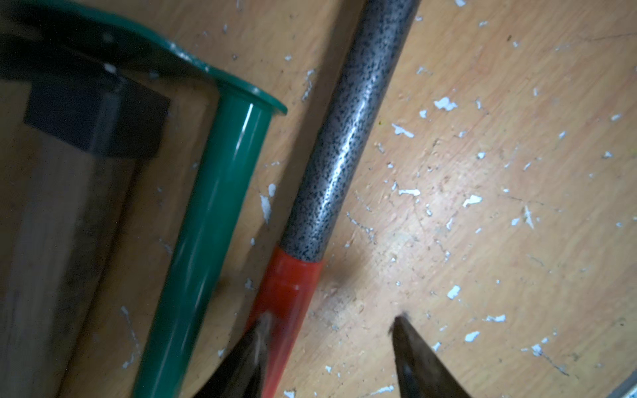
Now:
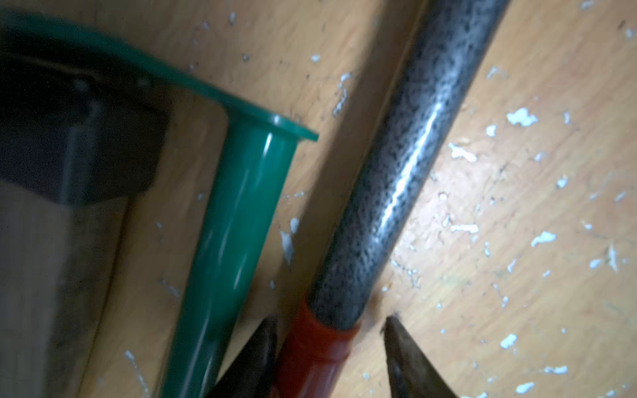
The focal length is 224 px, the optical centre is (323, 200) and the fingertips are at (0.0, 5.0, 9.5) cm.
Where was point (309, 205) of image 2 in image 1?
[284, 173]
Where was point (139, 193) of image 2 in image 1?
[145, 161]
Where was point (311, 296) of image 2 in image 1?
[282, 236]
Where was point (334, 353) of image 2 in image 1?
[300, 280]
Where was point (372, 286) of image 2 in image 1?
[330, 229]
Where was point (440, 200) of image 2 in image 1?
[388, 169]
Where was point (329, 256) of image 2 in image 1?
[295, 201]
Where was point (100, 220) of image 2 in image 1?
[114, 176]
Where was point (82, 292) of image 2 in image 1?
[93, 236]
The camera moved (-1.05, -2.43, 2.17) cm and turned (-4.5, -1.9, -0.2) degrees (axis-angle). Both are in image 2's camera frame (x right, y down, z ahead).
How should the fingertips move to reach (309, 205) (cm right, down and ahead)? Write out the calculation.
Match in image 1: (284, 173)
Lens distortion: small
With the camera's turn undone = (284, 173) rotated by (4.5, 1.9, 0.2) degrees = (291, 155)
Shift in y = 155 − 205 = -50 px
Pixels from centre = 155 − 200 = -45 px
Depth = (focal length × move down − pixels from centre × move ahead) ÷ shift = (224 × (-2.43) − (-45) × 2.17) ÷ (-50) = (-544.32 − (-97.65)) ÷ (-50) = -446.67 ÷ (-50) = 8.9 cm
Right of the camera = (x − centre x) × depth ÷ focal length = (309 − 323) × 8.9 ÷ 224 = -0.6 cm
Down from the camera = (y − centre y) × depth ÷ focal length = (205 − 200) × 8.9 ÷ 224 = 0.2 cm
Offset = (right, down, depth) − fingertips = (-0.6, 0.2, 8.9) − (0.0, 5.0, 9.5) = (-0.6, -4.8, -0.6) cm
Between the fingers? no
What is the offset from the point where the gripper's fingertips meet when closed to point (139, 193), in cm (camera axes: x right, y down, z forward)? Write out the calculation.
Match in image 1: (145, 161)
Lens distortion: small
With the camera's turn undone = (145, 161) rotated by (4.5, 1.9, 0.2) degrees = (154, 143)
Shift in y = 143 − 193 = -50 px
Pixels from centre = 143 − 200 = -57 px
Depth = (focal length × move down − pixels from centre × move ahead) ÷ shift = (224 × (-2.43) − (-57) × 2.17) ÷ (-50) = (-544.32 − (-123.69)) ÷ (-50) = -420.63 ÷ (-50) = 8.4 cm
Right of the camera = (x − centre x) × depth ÷ focal length = (139 − 323) × 8.4 ÷ 224 = -6.9 cm
Down from the camera = (y − centre y) × depth ÷ focal length = (193 − 200) × 8.4 ÷ 224 = -0.3 cm
Offset = (right, down, depth) − fingertips = (-6.9, -0.3, 8.4) − (0.0, 5.0, 9.5) = (-6.9, -5.3, -1.1) cm
Between the fingers? no
